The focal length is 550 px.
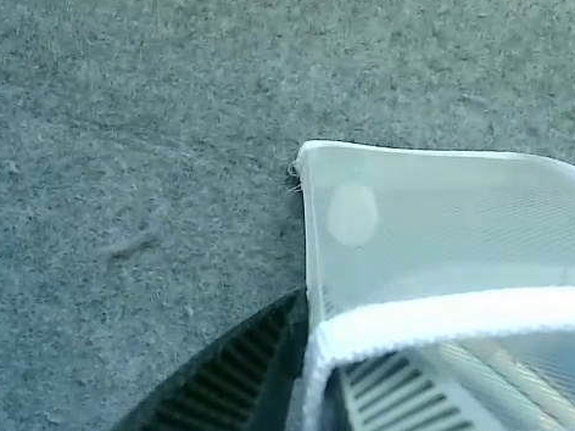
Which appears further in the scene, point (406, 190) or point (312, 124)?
point (312, 124)

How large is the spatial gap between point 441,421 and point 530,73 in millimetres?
260

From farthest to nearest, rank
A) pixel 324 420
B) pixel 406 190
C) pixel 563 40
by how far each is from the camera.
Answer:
pixel 563 40, pixel 406 190, pixel 324 420

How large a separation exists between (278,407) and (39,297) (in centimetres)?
22.7

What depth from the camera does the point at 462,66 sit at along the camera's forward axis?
29.7cm

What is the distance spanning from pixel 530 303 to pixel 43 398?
267 millimetres

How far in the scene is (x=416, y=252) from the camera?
0.250 meters

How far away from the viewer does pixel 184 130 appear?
30.1 centimetres

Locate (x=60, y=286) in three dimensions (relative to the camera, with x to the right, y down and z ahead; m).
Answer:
(-0.119, 0.038, 0.299)

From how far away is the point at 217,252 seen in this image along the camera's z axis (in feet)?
0.972

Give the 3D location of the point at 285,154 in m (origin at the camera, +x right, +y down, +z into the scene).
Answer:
(-0.001, -0.033, 0.298)

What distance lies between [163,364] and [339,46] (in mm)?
194

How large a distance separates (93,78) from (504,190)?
22.5cm

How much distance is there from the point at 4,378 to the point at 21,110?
14.1cm

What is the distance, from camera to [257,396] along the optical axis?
0.103 meters

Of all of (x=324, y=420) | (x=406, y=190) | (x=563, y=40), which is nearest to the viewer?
(x=324, y=420)

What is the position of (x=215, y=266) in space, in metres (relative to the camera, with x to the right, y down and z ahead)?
(-0.038, 0.027, 0.296)

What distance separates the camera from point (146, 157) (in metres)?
0.301

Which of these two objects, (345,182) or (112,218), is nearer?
(345,182)

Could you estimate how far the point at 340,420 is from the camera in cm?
10.0

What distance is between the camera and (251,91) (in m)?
0.301

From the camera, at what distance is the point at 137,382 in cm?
29.4
